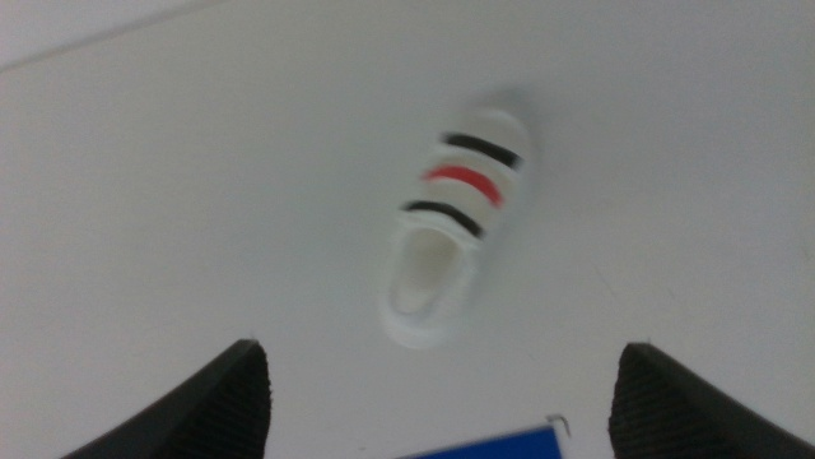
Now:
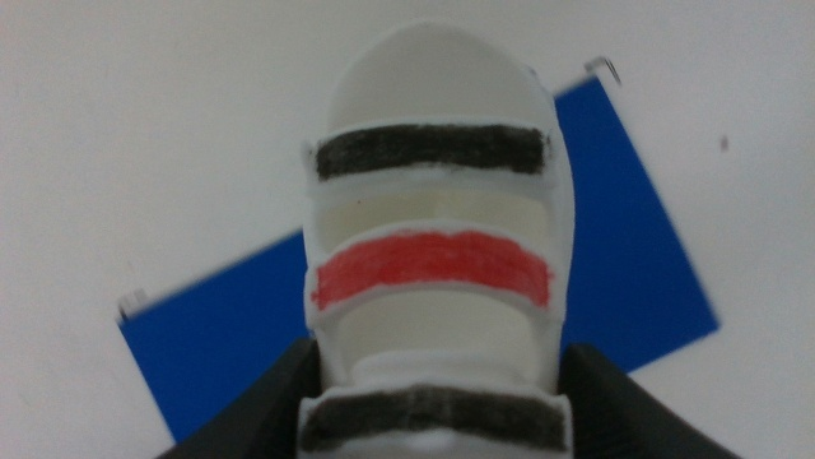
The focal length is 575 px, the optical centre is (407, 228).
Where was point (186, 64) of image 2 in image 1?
[284, 356]
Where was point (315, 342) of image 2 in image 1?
on the gripper
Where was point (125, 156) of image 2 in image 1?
hidden
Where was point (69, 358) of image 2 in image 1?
out of view
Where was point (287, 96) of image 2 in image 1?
[343, 395]
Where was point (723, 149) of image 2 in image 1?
out of view
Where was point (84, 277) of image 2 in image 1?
out of view
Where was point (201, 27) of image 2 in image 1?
[300, 335]
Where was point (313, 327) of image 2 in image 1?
moved
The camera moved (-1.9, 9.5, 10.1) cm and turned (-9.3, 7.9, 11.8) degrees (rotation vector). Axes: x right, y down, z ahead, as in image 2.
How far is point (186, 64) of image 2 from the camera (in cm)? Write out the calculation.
Match in image 1: (284, 356)
Lens distortion: small
Corrected for the turn = (284, 356) rotated by (9.3, -7.9, -11.8) degrees = (223, 295)
Disparity in y = 295 - 64 = 231 px
Pixels from centre = 295 - 228 = 67 px
Depth = (focal length · move down - pixels from centre · move ahead) / disparity = (575 · 9.5 - 67 · 10.1) / 231 = (5462.5 - 676.7) / 231 = 4785.8 / 231 = 20.7 cm
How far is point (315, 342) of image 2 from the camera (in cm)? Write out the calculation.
Match in image 1: it moves with the camera, so can't triangulate
Estimated depth ≈ 11.4 cm
